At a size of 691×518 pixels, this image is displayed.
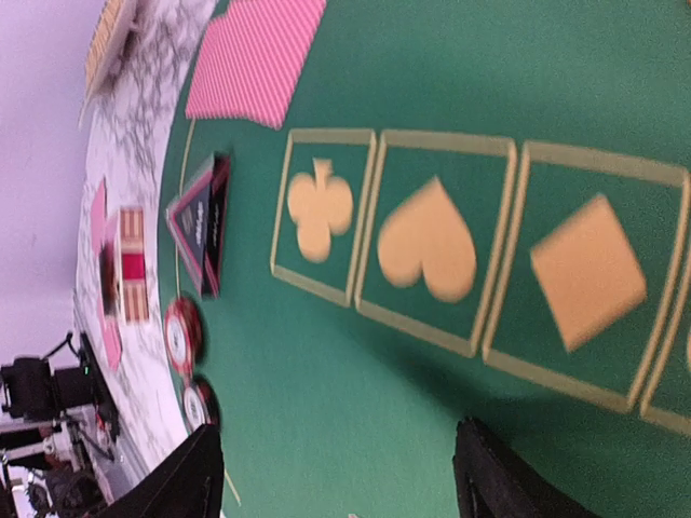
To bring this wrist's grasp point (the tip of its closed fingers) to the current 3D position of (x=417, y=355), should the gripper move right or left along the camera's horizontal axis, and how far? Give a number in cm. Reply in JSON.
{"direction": "right", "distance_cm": 2.3}

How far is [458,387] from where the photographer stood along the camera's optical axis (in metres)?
0.10

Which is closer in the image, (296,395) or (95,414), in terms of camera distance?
(296,395)

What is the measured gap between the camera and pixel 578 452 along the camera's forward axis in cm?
7.2

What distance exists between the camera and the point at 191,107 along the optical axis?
0.20 m

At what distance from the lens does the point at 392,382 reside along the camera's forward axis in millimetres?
112

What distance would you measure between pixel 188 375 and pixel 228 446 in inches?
1.95

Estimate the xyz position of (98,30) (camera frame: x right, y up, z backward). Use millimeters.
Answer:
(-336, 319, -384)

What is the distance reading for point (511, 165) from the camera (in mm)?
86

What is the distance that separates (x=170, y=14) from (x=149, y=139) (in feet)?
0.39

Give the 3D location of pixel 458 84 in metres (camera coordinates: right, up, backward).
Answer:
(0.034, 0.049, -0.094)

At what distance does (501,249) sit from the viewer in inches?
3.48

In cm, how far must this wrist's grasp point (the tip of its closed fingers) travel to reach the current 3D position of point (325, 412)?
3.9

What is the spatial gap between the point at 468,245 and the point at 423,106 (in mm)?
43

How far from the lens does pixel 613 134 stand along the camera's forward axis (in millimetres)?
67

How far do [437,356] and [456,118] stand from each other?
6.7 cm

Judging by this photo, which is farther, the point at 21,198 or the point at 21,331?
the point at 21,331

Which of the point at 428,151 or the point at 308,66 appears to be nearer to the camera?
the point at 428,151

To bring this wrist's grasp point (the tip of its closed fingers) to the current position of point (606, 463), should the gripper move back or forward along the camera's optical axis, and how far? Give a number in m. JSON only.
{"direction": "back", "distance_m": 0.027}

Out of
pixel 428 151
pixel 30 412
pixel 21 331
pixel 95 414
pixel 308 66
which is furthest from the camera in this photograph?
pixel 21 331

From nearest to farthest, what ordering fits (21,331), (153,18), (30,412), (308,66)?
(308,66)
(153,18)
(30,412)
(21,331)

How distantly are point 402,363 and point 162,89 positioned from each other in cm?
26.6

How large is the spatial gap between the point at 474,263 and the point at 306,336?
71 mm

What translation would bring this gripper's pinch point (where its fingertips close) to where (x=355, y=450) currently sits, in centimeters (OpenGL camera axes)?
(0.6, -1.8, -2.8)

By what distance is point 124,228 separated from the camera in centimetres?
25.6

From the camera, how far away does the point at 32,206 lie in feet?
1.56

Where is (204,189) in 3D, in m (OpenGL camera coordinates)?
(-0.065, 0.033, -0.173)
